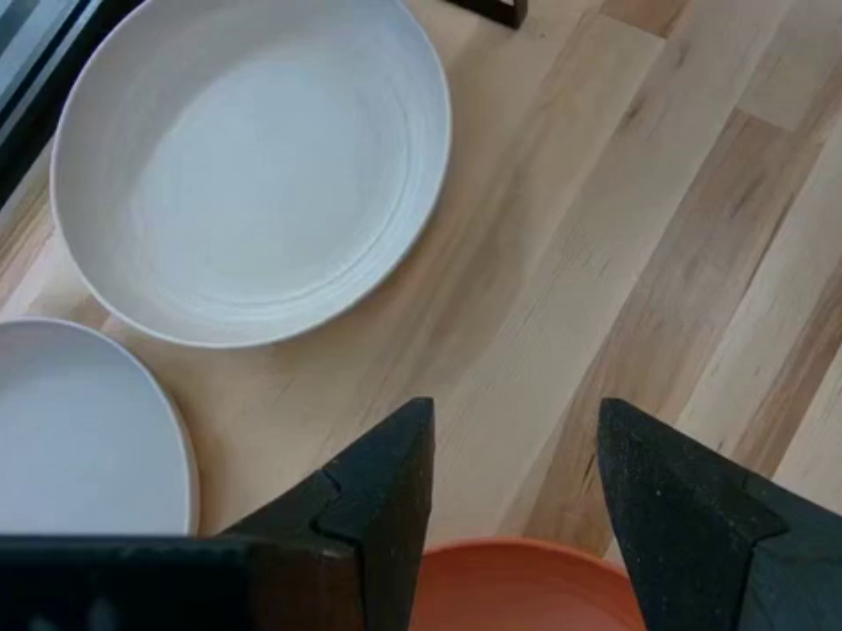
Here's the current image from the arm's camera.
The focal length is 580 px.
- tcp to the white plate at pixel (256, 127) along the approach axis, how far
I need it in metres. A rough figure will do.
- 0.22 m.
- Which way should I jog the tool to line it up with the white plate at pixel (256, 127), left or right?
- Left, no doubt.
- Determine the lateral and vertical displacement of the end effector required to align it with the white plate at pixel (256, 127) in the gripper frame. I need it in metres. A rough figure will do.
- Move 0.12 m to the left and 0.05 m up.
